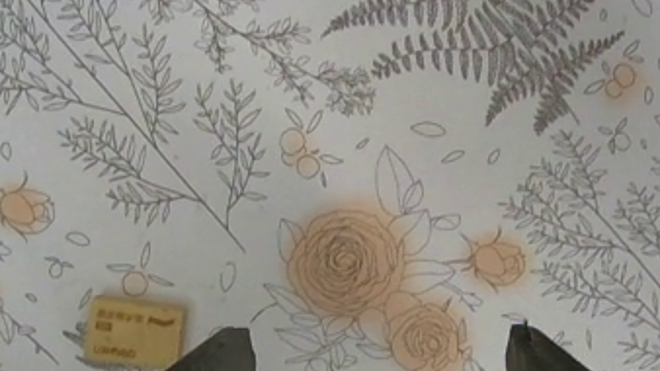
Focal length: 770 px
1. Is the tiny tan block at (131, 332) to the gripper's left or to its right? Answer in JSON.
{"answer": "left"}
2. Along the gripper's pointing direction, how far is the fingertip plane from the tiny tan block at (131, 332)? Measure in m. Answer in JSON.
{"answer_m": 0.07}
